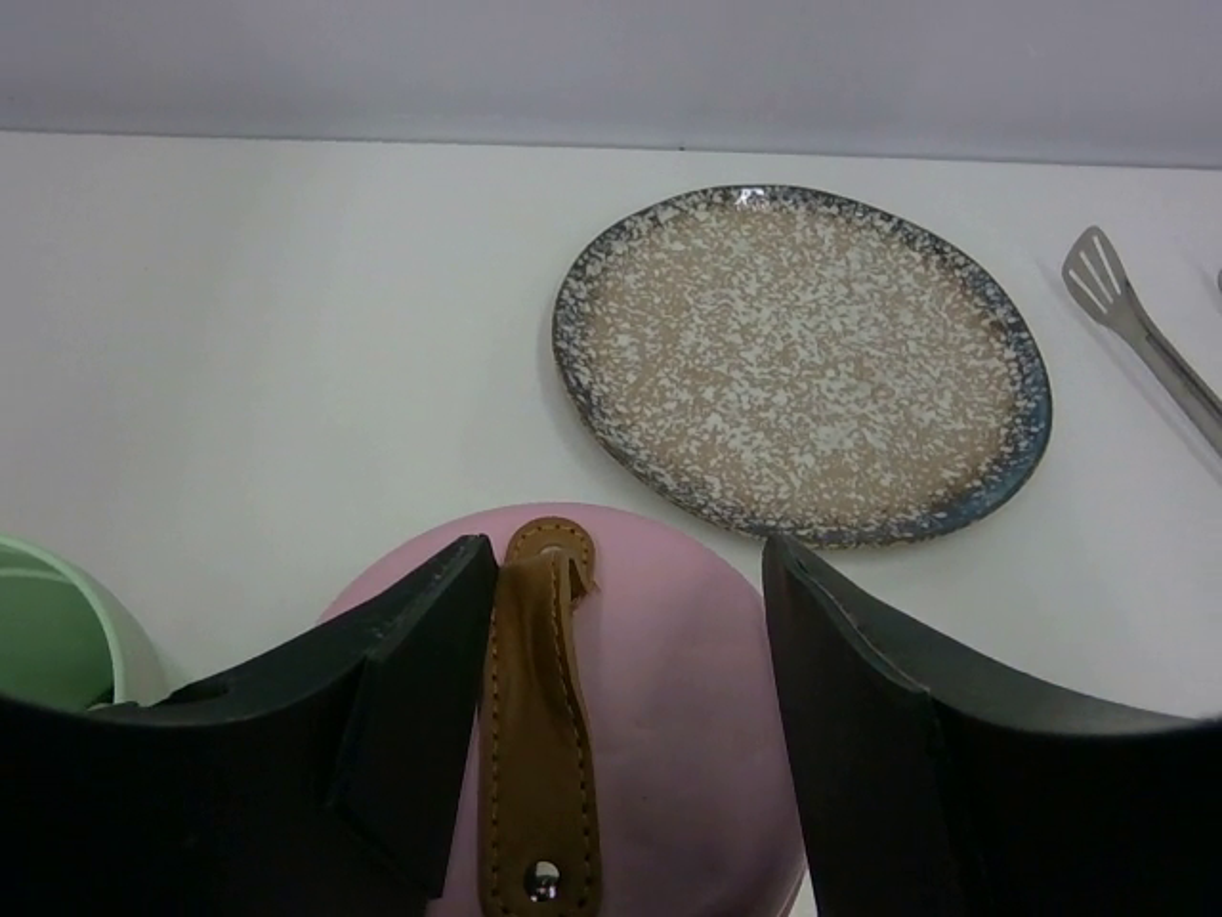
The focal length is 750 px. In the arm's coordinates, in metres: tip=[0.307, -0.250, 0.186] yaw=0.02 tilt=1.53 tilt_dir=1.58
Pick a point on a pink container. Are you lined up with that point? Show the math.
Pink container: at (697, 812)
Where the gripper would land, going straight down: (621, 578)
Offset right in the image ≈ 0.014 m
Offset up in the image ≈ -0.044 m
Image right, in the arm's axes = (cos(yaw), sin(yaw)) = (cos(0.02), sin(0.02)) = (1.000, 0.020)
Image up, in the arm's axes = (-sin(yaw), cos(yaw)) = (-0.020, 1.000)
Move = offset right × image right + offset up × image up = 0.014 × (1.000, 0.020) + (-0.044) × (-0.020, 1.000) = (0.015, -0.044) m
Target = tip + move = (0.307, -0.250) + (0.015, -0.044) = (0.322, -0.294) m
Distance to move = √(0.015² + (-0.044)²) = 0.046 m
Lined up (within 0.02 m)? 0.046 ≥ 0.02, so no
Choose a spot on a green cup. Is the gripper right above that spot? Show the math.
Green cup: at (73, 648)
Where the gripper would land, going straight down: (621, 578)
Offset right in the image ≈ -0.148 m
Offset up in the image ≈ 0.008 m (measured in the arm's xy plane; from this camera angle, the point appears below the landing spot)
Image right, in the arm's axes = (cos(yaw), sin(yaw)) = (cos(0.02), sin(0.02)) = (1.000, 0.020)
Image up, in the arm's axes = (-sin(yaw), cos(yaw)) = (-0.020, 1.000)
Move = offset right × image right + offset up × image up = -0.148 × (1.000, 0.020) + 0.008 × (-0.020, 1.000) = (-0.148, 0.005) m
Target = tip + move = (0.307, -0.250) + (-0.148, 0.005) = (0.159, -0.245) m
Distance to move = √((-0.148)² + 0.005²) = 0.148 m
Lined up (within 0.02 m)? 0.148 ≥ 0.02, so no
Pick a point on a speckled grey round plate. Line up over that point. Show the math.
Speckled grey round plate: at (795, 362)
Where the gripper would land, going straight down: (621, 578)
Offset right in the image ≈ 0.108 m
Offset up in the image ≈ 0.224 m
Image right, in the arm's axes = (cos(yaw), sin(yaw)) = (cos(0.02), sin(0.02)) = (1.000, 0.020)
Image up, in the arm's axes = (-sin(yaw), cos(yaw)) = (-0.020, 1.000)
Move = offset right × image right + offset up × image up = 0.108 × (1.000, 0.020) + 0.224 × (-0.020, 1.000) = (0.104, 0.226) m
Target = tip + move = (0.307, -0.250) + (0.104, 0.226) = (0.411, -0.024) m
Distance to move = √(0.104² + 0.226²) = 0.249 m
Lined up before the move (within 0.02 m)? 0.249 ≥ 0.02, so no
